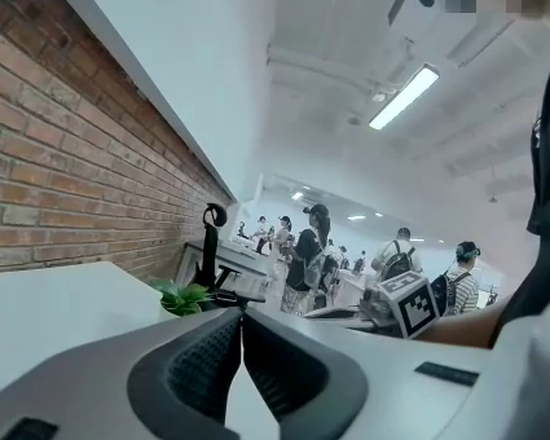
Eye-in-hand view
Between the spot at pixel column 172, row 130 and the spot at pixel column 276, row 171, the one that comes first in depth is the spot at pixel column 172, row 130.
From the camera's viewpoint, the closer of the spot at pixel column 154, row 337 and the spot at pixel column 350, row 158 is the spot at pixel column 154, row 337.
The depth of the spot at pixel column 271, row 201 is 13 feet.
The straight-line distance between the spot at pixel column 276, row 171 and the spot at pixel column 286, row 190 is 2 feet.
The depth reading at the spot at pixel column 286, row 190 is 13 feet.
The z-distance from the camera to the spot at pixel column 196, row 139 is 3 feet.
